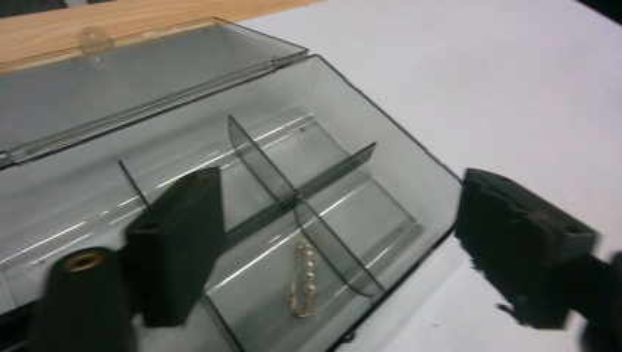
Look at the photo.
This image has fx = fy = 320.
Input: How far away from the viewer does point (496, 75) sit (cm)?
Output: 30 centimeters.
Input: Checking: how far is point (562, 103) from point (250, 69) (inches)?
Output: 12 inches.
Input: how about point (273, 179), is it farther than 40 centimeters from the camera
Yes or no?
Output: No.
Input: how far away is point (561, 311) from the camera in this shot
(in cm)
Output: 7 centimeters.
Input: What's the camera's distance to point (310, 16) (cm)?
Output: 29 centimeters.
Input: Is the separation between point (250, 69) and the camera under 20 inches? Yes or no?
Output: Yes.
